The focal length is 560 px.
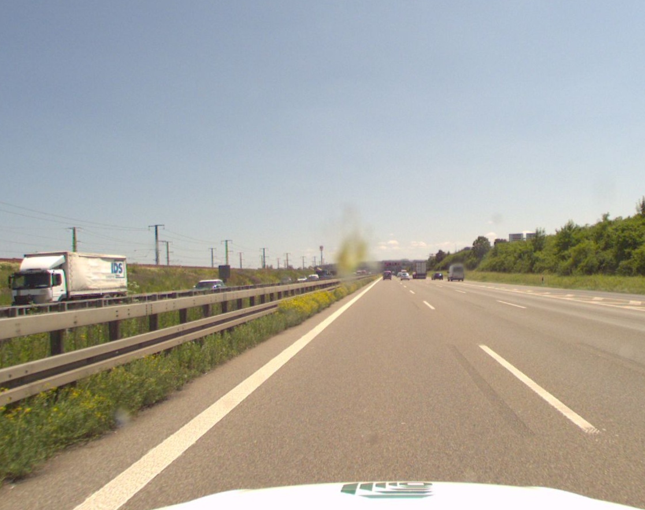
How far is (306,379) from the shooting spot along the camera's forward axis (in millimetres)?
7929

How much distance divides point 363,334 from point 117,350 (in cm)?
718

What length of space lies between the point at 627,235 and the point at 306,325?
4389 cm

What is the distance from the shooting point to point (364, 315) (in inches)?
765

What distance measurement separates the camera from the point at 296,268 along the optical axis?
23.8m

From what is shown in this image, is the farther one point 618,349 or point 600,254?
point 600,254

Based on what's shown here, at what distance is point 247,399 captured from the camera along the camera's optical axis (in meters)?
6.81

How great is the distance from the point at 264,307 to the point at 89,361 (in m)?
9.14

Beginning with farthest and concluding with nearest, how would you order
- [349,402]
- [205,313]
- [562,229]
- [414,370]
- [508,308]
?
[562,229], [508,308], [205,313], [414,370], [349,402]

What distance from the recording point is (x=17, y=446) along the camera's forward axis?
4.55m

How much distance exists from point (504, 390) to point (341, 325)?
9466mm

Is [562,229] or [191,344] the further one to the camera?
[562,229]

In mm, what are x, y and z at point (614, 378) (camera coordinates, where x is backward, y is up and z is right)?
(-7212, -1660, 4006)

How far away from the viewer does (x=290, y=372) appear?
338 inches

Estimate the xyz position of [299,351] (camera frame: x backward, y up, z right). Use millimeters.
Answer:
(-10836, -1834, -368)

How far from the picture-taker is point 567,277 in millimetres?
55708

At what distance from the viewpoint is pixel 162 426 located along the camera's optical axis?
5.65m

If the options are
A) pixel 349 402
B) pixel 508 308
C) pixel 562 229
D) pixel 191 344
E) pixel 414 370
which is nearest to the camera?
pixel 349 402

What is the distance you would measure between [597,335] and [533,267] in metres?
67.3

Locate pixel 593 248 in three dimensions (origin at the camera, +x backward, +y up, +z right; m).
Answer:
(-57.43, 0.72, 29.38)

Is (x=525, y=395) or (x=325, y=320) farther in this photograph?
(x=325, y=320)

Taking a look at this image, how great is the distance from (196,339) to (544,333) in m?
7.71

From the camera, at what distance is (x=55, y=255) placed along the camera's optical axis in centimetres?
3554
